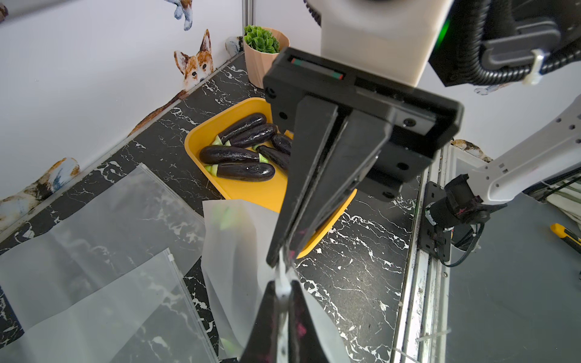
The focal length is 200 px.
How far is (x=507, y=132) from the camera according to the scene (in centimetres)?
57.9

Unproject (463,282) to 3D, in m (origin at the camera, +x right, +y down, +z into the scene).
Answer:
(0.395, 0.219, 0.446)

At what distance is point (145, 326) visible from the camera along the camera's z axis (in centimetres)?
33.1

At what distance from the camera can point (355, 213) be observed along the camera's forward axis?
49.0 centimetres

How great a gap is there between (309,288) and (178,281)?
244mm

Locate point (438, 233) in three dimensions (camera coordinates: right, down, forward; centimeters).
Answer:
(36.8, 12.6, 48.2)

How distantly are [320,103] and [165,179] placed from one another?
463 mm

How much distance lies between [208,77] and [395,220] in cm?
67.1

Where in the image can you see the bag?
[224, 220]

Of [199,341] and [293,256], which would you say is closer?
[293,256]

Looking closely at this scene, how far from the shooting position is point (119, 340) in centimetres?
31.9

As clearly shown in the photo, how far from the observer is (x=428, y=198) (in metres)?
0.533

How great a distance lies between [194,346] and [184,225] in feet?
0.642

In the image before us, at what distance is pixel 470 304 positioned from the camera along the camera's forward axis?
0.425m

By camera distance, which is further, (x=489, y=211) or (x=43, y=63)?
(x=489, y=211)

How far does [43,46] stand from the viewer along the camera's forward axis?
1.049 feet

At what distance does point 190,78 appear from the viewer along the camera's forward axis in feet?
2.020
